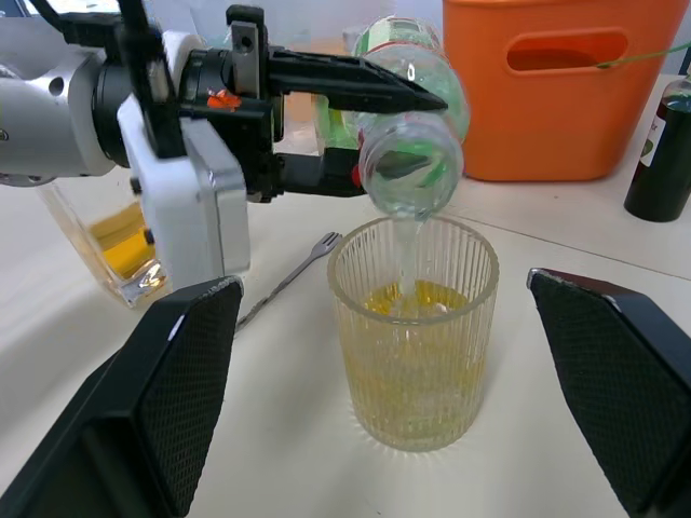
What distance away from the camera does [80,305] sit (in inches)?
12.01

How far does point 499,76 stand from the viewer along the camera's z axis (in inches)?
12.31

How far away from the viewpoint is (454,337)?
153 mm

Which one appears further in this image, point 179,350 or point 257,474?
point 257,474

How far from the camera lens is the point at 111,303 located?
0.304m

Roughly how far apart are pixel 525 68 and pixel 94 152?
0.295 metres

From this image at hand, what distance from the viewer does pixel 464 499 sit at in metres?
0.184

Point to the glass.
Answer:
(416,345)

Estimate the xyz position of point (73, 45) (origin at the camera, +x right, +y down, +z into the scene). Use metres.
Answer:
(-0.105, -0.081, 0.162)

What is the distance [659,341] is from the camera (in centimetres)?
6.3

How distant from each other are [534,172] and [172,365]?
1.193 feet

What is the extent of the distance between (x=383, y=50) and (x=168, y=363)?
17.6 cm

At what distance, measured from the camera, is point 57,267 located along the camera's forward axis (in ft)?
1.135

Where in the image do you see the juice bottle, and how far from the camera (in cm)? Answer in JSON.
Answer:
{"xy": [416, 135], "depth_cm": 15.8}

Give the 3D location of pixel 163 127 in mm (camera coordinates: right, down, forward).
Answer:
(-51, -36, 119)

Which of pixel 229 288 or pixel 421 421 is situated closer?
pixel 229 288

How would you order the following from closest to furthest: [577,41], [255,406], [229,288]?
[229,288] < [255,406] < [577,41]

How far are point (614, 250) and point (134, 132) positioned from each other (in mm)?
309

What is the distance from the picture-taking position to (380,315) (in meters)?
0.155
